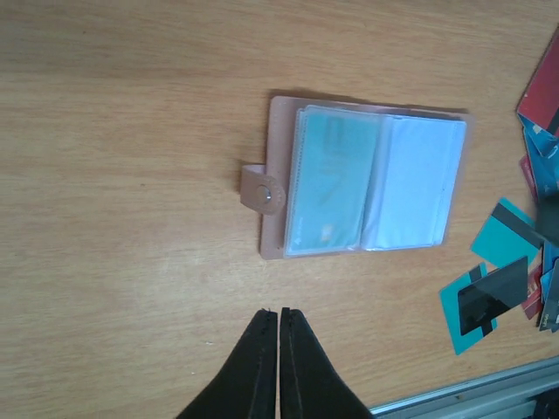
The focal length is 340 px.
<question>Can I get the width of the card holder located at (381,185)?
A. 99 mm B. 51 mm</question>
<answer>A</answer>
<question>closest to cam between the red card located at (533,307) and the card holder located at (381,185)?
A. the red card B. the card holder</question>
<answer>B</answer>
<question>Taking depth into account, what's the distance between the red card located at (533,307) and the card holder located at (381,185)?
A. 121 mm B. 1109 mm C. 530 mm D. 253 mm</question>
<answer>D</answer>
